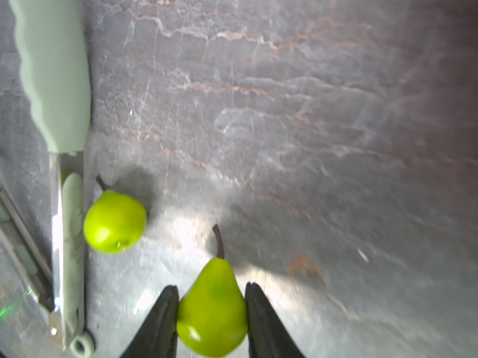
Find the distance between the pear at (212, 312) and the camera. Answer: 0.079 meters
